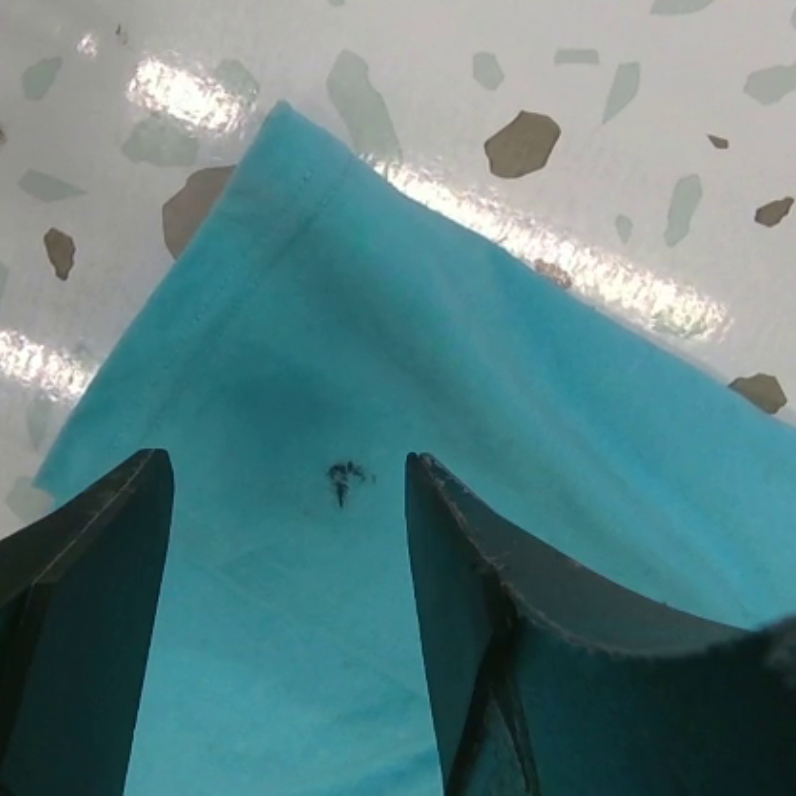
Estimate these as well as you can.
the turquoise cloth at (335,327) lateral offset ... right by 1.0 cm
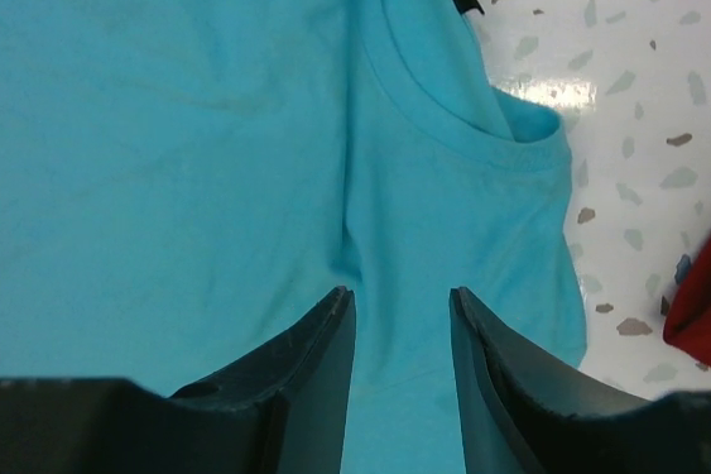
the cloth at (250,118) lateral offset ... left by 8.6 cm
